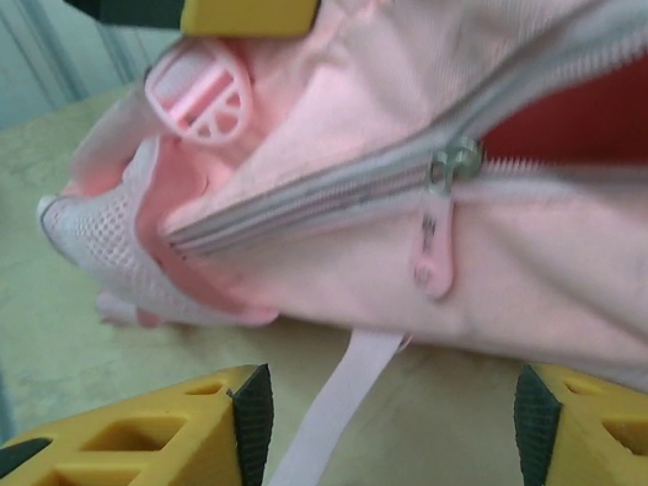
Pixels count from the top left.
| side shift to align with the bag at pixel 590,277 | Right 4.7 cm. |
